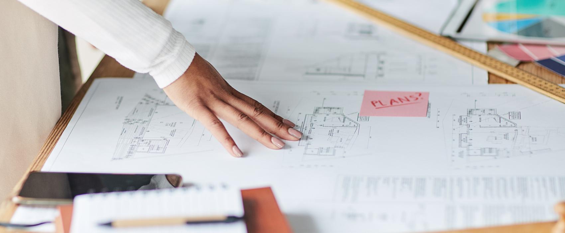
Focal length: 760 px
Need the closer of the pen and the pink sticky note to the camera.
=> It's the pen.
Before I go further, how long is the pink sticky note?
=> 3.1 in end to end.
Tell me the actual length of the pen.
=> My estimate is 5.0 in.
